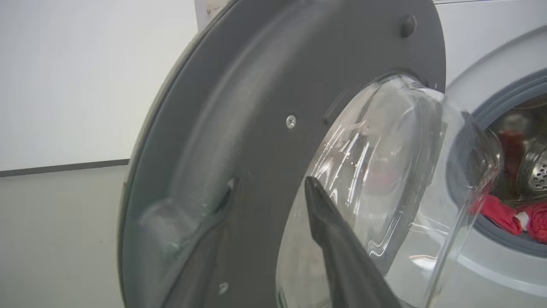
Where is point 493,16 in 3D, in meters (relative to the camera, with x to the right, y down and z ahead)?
(0.317, -0.191, 0.277)

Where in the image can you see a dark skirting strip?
(64,167)

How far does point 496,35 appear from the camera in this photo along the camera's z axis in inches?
11.08

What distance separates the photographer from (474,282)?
41.3 centimetres

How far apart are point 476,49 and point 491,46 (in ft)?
0.06

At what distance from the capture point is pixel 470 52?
30.6 cm

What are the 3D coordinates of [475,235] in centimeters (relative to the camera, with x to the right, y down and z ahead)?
(41.1, 17.7, 40.3)

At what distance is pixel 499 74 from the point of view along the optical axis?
305 millimetres

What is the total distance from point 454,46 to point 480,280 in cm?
46.8

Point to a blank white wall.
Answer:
(85, 76)

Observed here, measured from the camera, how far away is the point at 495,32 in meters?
0.28

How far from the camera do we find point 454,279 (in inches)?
17.20

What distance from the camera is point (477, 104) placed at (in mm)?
336

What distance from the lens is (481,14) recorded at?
28.5cm
